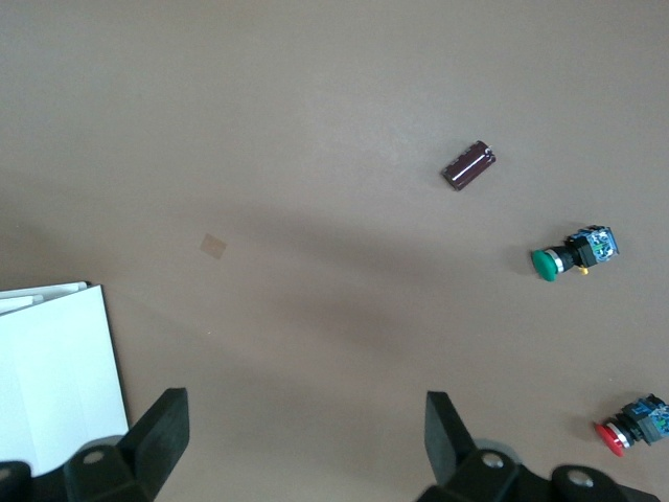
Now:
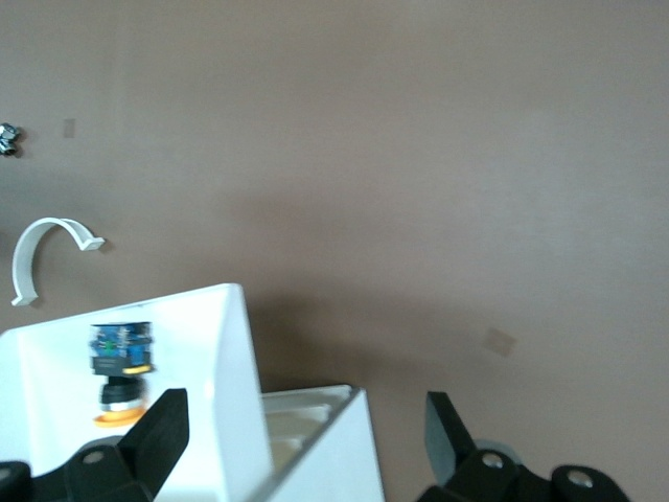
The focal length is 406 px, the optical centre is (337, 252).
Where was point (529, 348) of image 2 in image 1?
[236, 252]
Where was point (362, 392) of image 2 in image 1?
[96, 288]
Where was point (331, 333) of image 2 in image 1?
[71, 234]
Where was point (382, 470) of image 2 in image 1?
[119, 356]
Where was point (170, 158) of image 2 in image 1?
out of view
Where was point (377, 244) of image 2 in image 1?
[111, 150]
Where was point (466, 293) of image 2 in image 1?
[187, 201]
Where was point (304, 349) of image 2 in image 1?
[47, 249]
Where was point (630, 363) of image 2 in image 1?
[310, 266]
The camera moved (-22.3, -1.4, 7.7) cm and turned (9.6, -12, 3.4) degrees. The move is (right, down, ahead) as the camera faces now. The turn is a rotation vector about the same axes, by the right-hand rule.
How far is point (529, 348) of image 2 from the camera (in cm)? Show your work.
Same point in image 1: (236, 252)
Lens distortion: small
With the camera's turn undone = (236, 252) rotated by (-9.6, 12, -3.4) degrees = (325, 323)
Disparity in x = 325 − 529 = -204 px
Pixels from centre = 325 − 337 = -12 px
Depth = (focal length × move right − pixels from centre × move ahead) ÷ disparity = (406 × (-22.3) − (-12) × 7.7) ÷ (-204) = (-9053.8 − (-92.4)) ÷ (-204) = -8961.4 ÷ (-204) = 43.9 cm
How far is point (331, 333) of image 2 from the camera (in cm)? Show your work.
Same point in image 1: (71, 234)
Lens distortion: small
With the camera's turn undone = (71, 234) rotated by (-9.6, 12, -3.4) degrees = (179, 313)
Disparity in x = 179 − 331 = -152 px
Pixels from centre = 179 − 337 = -158 px
Depth = (focal length × move right − pixels from centre × move ahead) ÷ disparity = (406 × (-22.3) − (-158) × 7.7) ÷ (-152) = (-9053.8 − (-1216.6)) ÷ (-152) = -7837.2 ÷ (-152) = 51.6 cm
